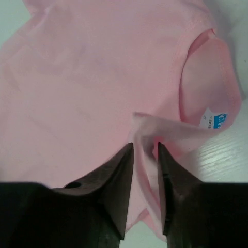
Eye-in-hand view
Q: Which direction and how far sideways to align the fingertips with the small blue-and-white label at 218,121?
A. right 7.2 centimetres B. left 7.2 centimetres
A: A.
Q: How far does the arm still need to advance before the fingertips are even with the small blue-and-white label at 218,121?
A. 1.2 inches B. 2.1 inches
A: B.
